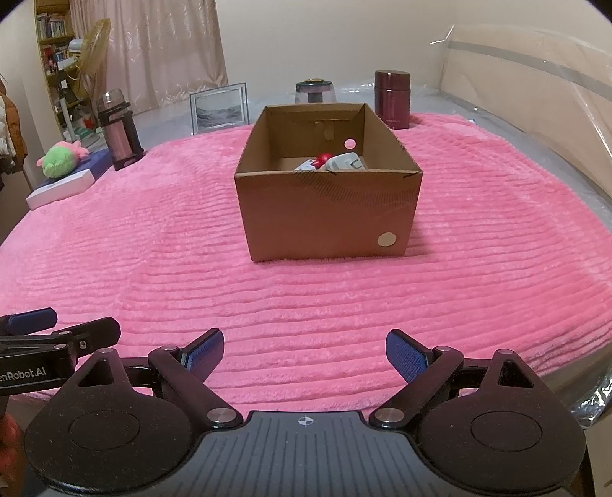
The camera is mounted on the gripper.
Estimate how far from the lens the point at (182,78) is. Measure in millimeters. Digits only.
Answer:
1799
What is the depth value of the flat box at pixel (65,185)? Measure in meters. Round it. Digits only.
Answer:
0.71
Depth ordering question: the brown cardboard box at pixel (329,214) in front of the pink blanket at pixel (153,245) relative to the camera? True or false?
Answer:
True
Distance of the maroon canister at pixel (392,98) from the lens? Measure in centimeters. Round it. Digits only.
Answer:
72
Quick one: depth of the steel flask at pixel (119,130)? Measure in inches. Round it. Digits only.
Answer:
29
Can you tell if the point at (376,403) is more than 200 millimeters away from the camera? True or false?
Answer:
True
